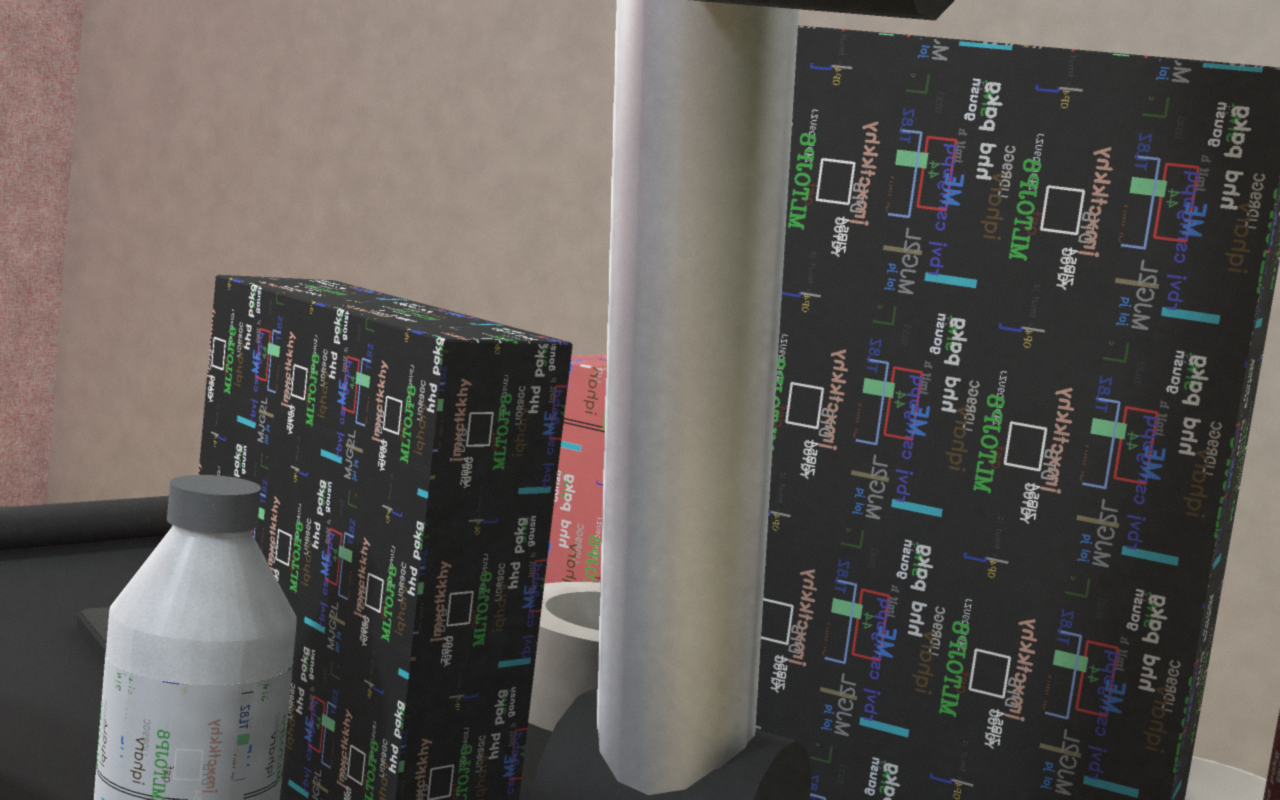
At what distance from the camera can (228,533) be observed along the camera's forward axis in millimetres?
576

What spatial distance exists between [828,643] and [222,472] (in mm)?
254

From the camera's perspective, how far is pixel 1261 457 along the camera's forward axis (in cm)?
281.9

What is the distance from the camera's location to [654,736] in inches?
18.17

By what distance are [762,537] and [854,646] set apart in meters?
0.194

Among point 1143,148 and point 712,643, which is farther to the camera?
point 1143,148

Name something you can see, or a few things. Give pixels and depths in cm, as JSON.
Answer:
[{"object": "box", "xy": [393, 525], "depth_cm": 60.8}]

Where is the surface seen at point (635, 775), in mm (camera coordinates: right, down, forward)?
(-1, 102, 468)

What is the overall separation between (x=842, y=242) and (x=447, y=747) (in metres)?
0.231

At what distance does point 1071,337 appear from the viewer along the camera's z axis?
0.595 m

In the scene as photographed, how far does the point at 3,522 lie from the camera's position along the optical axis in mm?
1001

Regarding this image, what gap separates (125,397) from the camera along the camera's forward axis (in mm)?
4270

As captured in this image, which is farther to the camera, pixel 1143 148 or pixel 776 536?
pixel 776 536

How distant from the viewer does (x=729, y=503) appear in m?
0.442

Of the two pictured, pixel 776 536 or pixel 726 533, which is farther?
pixel 776 536

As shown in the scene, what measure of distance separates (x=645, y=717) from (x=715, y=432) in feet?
0.272

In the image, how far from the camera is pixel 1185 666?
587 mm

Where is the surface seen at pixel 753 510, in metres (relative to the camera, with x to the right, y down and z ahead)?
(0.029, 0.029, 0.449)
